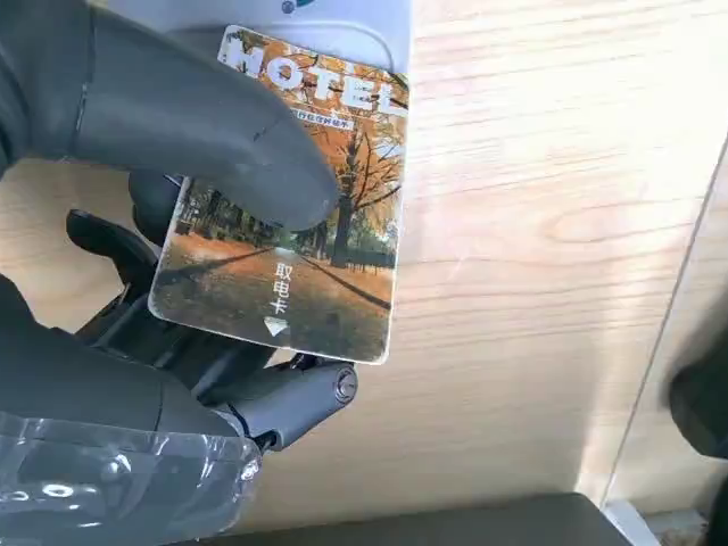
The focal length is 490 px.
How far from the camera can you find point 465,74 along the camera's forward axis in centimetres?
17.4

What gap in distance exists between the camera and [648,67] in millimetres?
185

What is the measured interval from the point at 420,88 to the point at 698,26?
0.321ft

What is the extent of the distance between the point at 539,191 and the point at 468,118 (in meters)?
0.047

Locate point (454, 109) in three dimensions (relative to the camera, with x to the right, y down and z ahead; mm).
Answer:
(32, -59, 180)

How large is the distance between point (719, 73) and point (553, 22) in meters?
0.070

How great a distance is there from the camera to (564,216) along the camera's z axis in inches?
8.48

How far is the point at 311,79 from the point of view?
150 mm

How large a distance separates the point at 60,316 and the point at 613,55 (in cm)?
24.4

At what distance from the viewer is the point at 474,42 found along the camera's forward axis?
16.9 centimetres

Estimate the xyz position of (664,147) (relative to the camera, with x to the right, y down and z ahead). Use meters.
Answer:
(0.118, -0.050, 0.205)

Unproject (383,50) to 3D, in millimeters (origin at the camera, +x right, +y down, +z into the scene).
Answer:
(6, -73, 162)

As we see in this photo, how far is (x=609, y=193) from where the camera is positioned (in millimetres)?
213

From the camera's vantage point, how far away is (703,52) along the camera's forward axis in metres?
0.186

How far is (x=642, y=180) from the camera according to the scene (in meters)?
0.212

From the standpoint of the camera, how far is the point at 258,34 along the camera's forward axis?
0.485 feet

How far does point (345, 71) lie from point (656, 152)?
13.3cm

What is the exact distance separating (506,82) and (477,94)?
0.035ft
